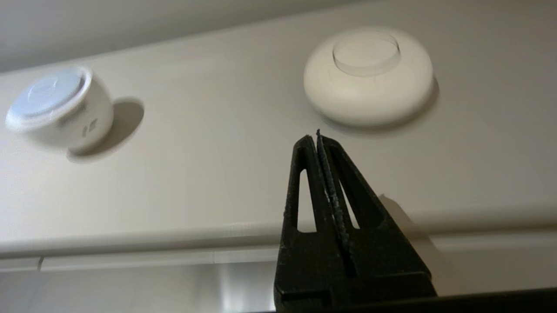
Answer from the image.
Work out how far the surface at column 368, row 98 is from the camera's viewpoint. ~0.228 m
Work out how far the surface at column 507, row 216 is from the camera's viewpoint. ~0.190 m
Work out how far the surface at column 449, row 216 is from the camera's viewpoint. ~0.195 m
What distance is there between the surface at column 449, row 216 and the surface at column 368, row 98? ~0.106 m
